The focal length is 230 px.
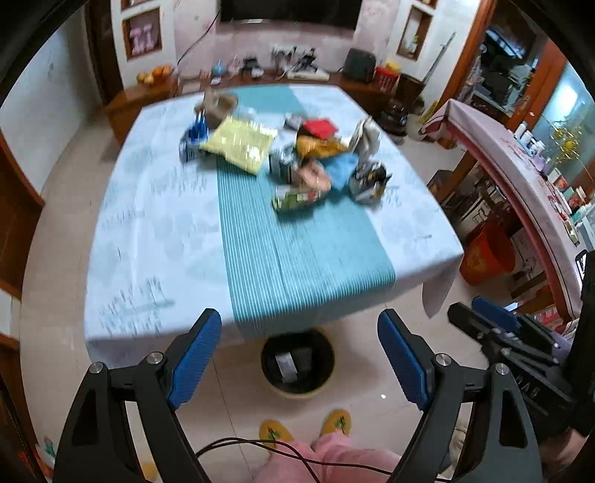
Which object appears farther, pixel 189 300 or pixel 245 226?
pixel 245 226

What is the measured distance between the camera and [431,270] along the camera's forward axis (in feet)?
1.116

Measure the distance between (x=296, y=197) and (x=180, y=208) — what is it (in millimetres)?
182

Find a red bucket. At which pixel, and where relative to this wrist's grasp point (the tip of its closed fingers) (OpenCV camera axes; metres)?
(487,259), offset (1.025, 0.011, 0.776)

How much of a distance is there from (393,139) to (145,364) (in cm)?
201.7

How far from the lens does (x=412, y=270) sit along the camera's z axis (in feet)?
1.047

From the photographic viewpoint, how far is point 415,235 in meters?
0.350

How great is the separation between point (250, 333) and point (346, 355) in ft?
2.221

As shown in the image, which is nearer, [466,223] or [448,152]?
[466,223]

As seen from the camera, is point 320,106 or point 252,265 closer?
point 252,265

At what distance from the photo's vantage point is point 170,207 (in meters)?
0.321

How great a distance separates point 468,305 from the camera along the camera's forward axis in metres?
1.014

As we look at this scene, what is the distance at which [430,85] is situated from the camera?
1502 mm

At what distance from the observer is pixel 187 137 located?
38.4 cm

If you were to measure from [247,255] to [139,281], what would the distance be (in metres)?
0.159

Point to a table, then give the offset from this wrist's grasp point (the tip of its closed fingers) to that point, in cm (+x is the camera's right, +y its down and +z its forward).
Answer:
(156, 237), offset (-20.6, -5.5, 16.2)

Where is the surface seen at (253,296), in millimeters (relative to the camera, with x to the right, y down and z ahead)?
(-53, 55, 272)

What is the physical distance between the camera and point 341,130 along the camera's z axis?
1.568 ft

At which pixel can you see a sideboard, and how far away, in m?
(271, 80), 1.277 m

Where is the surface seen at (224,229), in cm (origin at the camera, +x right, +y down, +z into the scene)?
(-10.1, -3.1, 31.3)
